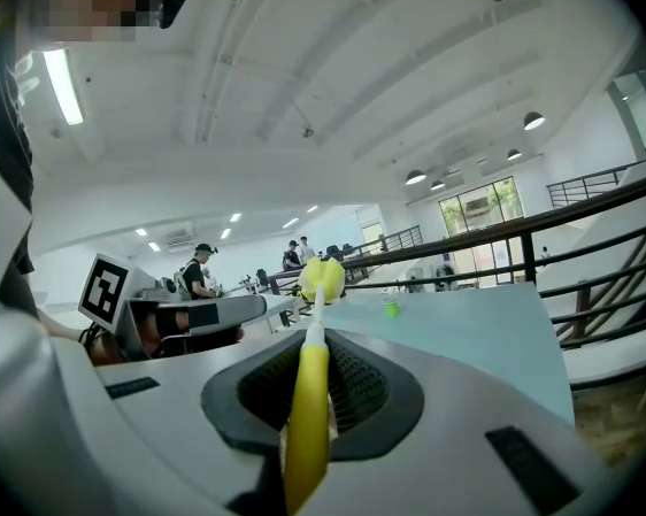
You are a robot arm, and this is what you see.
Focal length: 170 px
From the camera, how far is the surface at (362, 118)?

From where the picture was taken, the surface at (362, 118) is about 2.95 m away.

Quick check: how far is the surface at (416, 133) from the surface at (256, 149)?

The straight-line distance between the surface at (416, 133) and the surface at (256, 149) is 3.82 m.

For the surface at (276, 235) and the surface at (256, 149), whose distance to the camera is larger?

Of the pair the surface at (276, 235) and the surface at (256, 149), the one farther out is the surface at (276, 235).

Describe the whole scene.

A wide-angle view shows a gripper holding a yellow and white stick-like object over a pale table in a large white room. Dark metal railings run along the right side, with tall windows and hanging lamps beyond. A few people are in the background, including one in a dark cap, and a black-and-white square marker is on the left.

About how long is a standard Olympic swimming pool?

A standard Olympic swimming pool is 50 metres long.

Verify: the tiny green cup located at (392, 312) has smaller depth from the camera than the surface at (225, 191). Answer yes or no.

Yes.

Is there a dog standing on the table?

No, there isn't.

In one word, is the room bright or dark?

Bright

